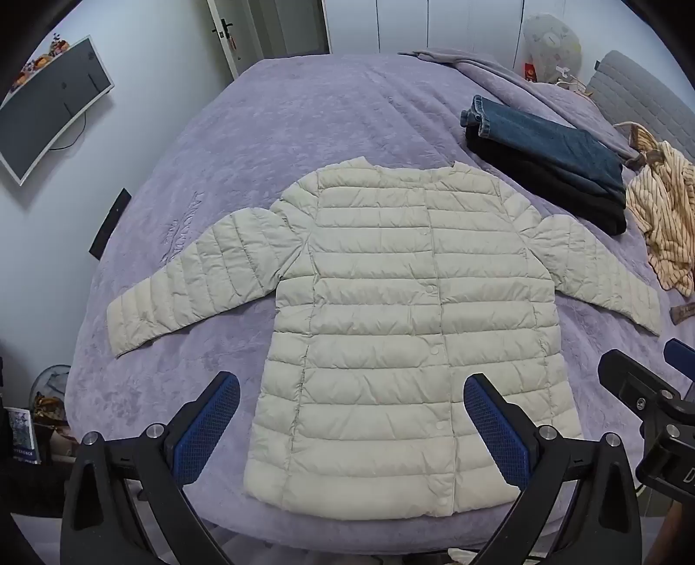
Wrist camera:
Identify the one closer to the camera: the surface at column 408, row 81 or the cream quilted jacket seen at column 391, row 312. Reply in plain English. The cream quilted jacket seen at column 391, row 312 is closer.
Identify the one closer to the camera: the surface at column 504, row 343 or the surface at column 260, row 274. Reply in plain English. The surface at column 504, row 343 is closer.
Identify the one closer to the camera: the surface at column 360, row 452 or the surface at column 430, row 196. Reply in plain English. The surface at column 360, row 452 is closer.
Are the camera and the surface at column 262, row 157 separated by more than 100 centimeters? (Y/N) N
